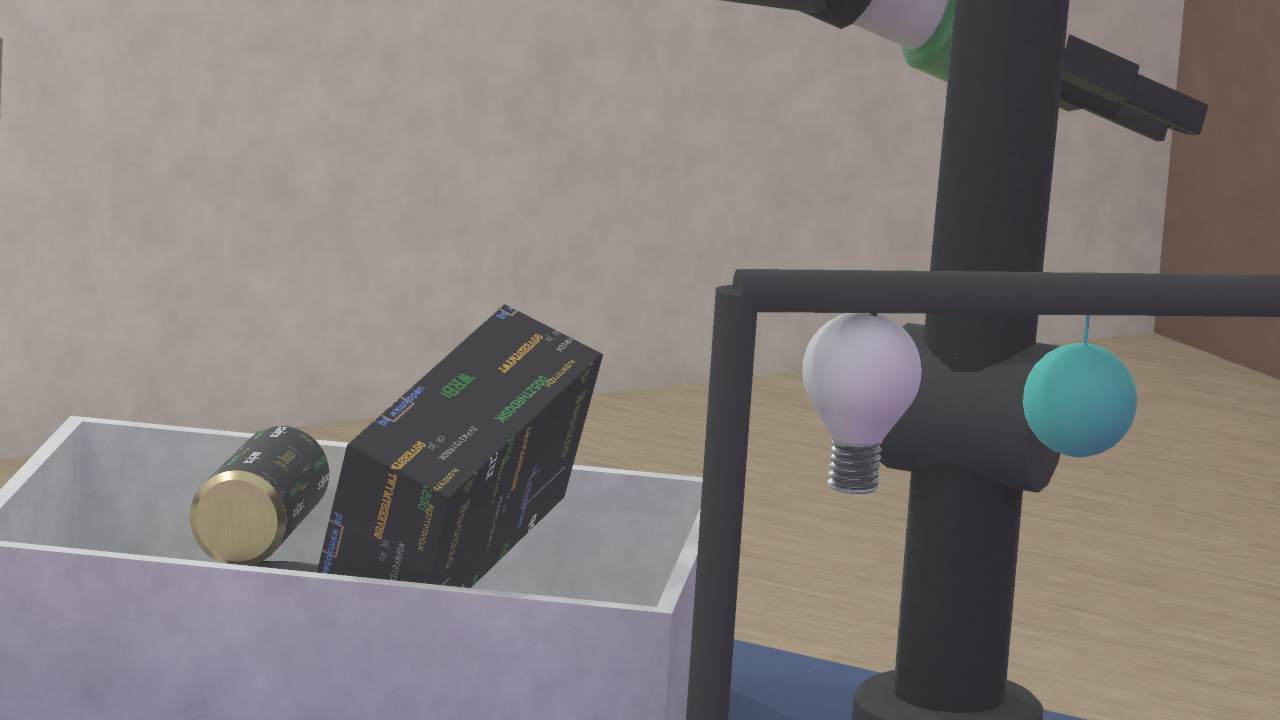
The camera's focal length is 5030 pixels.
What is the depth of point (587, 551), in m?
2.845
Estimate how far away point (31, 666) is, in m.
2.637
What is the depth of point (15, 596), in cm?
262.9
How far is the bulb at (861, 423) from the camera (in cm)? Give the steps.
Physical size ~ 9.2 cm
Edge pixels: (861, 313), (861, 493)
Size in pixels = 493 - 313 = 180 px
Distance from the camera = focal length * physical size / size in pixels = 5030 * 9.2 / 180 = 257.1 cm
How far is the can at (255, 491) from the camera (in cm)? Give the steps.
Physical size ~ 5.2 cm
Edge pixels: (226, 462), (293, 529)
Size in pixels = sqrt((293 - 226)**2 + (529 - 462)**2) = 95 px
Distance from the camera = focal length * physical size / size in pixels = 5030 * 5.2 / 95 = 275.3 cm
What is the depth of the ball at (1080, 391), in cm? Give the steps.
Physical size ~ 5.6 cm
Edge pixels: (1080, 343), (1080, 456)
Size in pixels = 456 - 343 = 113 px
Distance from the camera = focal length * physical size / size in pixels = 5030 * 5.6 / 113 = 249.3 cm
